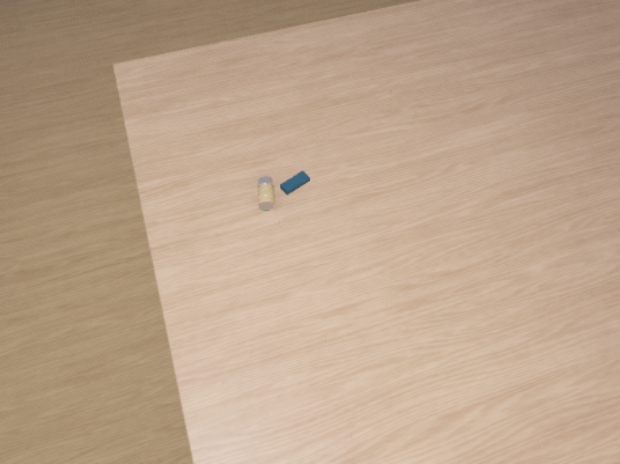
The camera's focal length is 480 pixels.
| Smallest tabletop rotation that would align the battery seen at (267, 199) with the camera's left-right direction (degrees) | 85 |
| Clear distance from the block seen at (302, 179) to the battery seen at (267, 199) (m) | 0.013 |
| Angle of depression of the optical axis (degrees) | 59 |
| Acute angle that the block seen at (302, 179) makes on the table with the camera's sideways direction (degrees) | 40 |
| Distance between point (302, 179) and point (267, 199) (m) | 0.096 |
